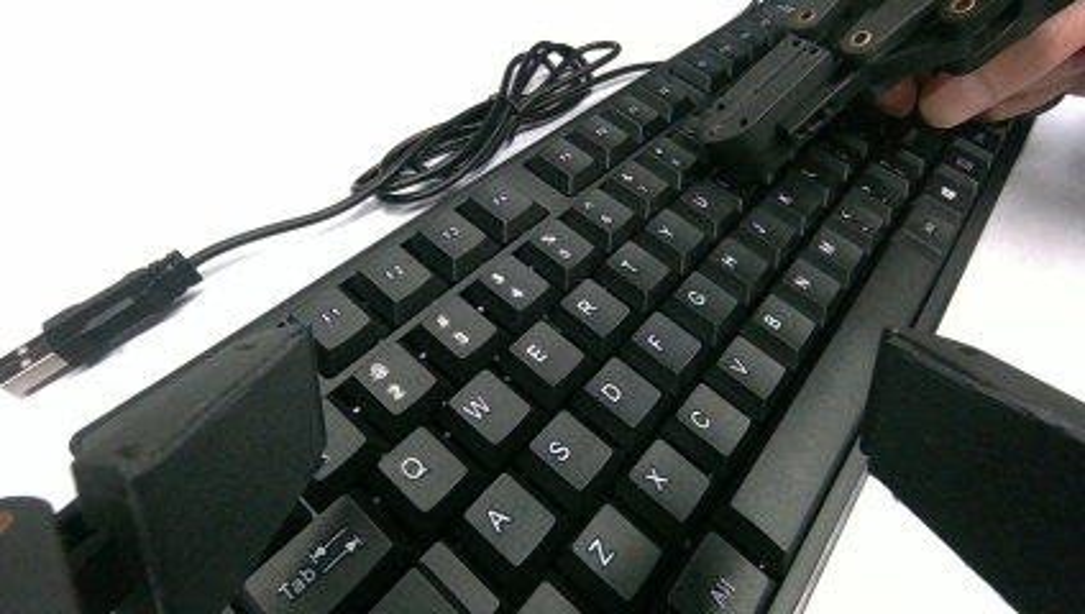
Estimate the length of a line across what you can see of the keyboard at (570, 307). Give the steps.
Actual size: about 18.5 cm
Edge pixels: (272, 309), (942, 306)
Apparent size = sqrt((942 - 272)^2 + (309 - 306)^2) = 670 px
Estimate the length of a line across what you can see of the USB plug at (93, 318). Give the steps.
Actual size: about 1.3 cm
Edge pixels: (84, 302), (109, 346)
Apparent size = sqrt((109 - 84)^2 + (346 - 302)^2) = 51 px
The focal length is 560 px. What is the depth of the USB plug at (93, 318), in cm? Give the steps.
Depth = focal length * actual size / apparent size = 560 * 1.3 / 51 = 14.3 cm
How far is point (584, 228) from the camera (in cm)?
15.9
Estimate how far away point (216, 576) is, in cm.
6.3
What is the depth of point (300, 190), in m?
0.181
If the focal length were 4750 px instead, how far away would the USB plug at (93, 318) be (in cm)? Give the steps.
Depth = focal length * actual size / apparent size = 4750 * 1.3 / 51 = 121.1 cm
